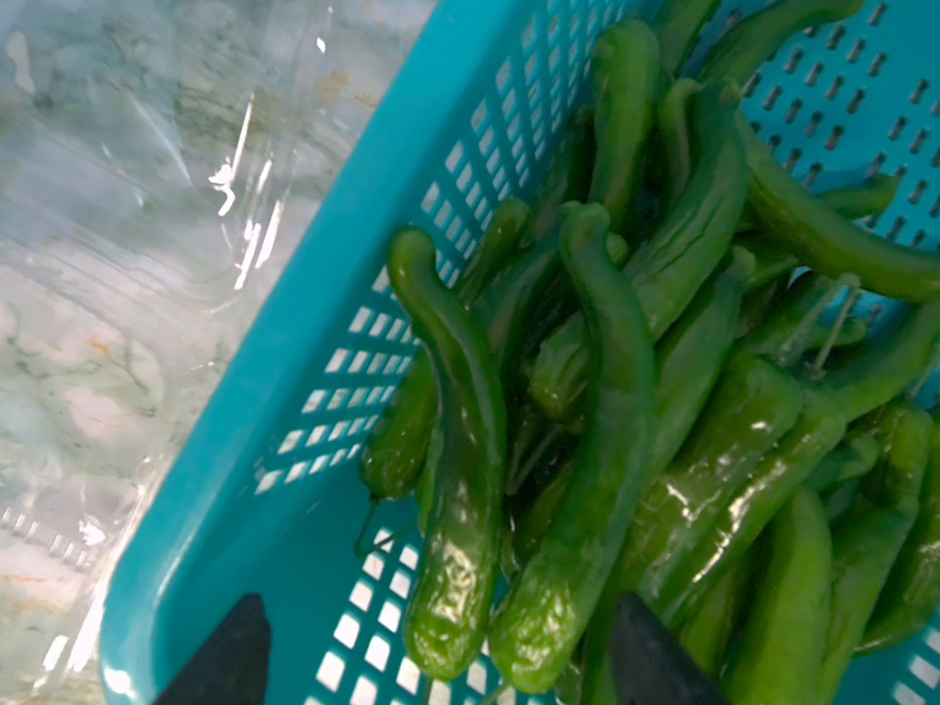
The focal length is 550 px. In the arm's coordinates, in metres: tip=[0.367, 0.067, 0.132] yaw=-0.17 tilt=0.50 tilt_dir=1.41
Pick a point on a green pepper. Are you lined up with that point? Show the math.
Green pepper: pixel (395, 449)
Going straight down, the gripper lands at: (421, 547)
Offset right in the image ~ -0.008 m
Offset up in the image ~ 0.013 m
Image right, in the arm's axes = (cos(yaw), sin(yaw)) = (cos(-0.17), sin(-0.17)) = (0.986, -0.169)
Image up, in the arm's axes = (-sin(yaw), cos(yaw)) = (0.169, 0.986)
Move = offset right * image right + offset up * image up = -0.008 * (0.986, -0.169) + 0.013 * (0.169, 0.986) = (-0.006, 0.014) m
Goal = tip + move = (0.367, 0.067) + (-0.006, 0.014) = (0.361, 0.081) m
Length of the move = sqrt((-0.006)**2 + 0.014**2) = 0.015 m
Lined up (within 0.02 m)? 0.015 < 0.02, so yes
